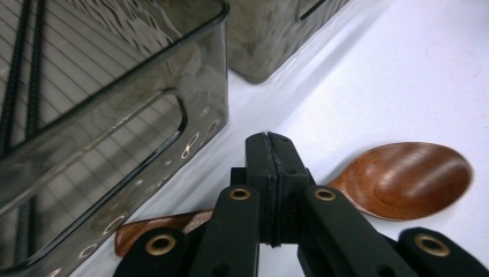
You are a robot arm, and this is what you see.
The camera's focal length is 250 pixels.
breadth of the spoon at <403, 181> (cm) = 4.2
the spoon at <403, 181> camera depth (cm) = 13.2
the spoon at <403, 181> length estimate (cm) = 7.1
